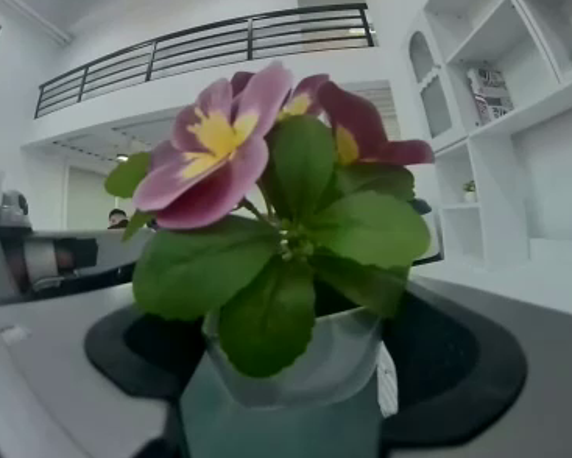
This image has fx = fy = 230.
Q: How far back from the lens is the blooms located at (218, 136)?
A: About 0.07 metres.
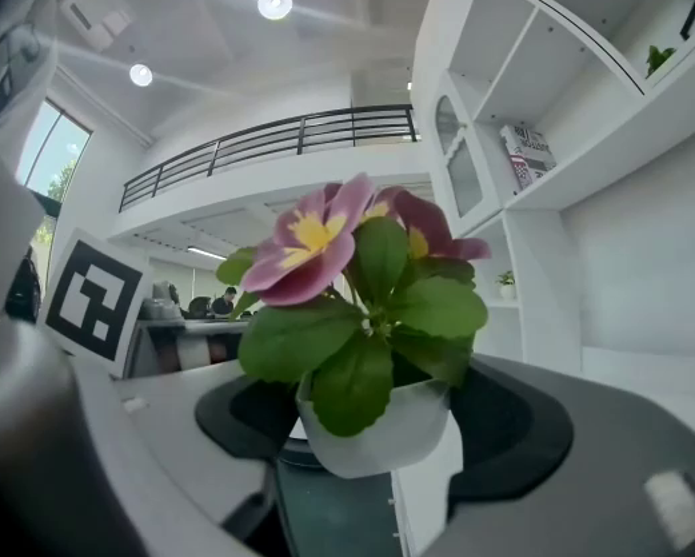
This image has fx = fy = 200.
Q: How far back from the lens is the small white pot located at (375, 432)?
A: About 0.07 metres.
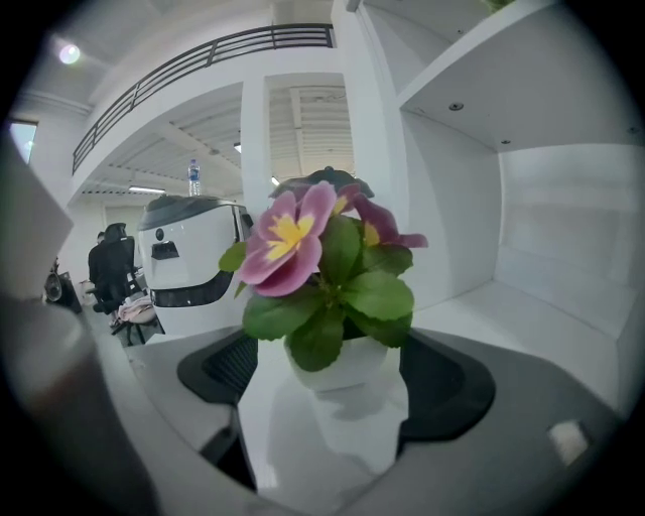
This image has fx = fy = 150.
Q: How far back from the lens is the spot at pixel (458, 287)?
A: About 0.17 metres.
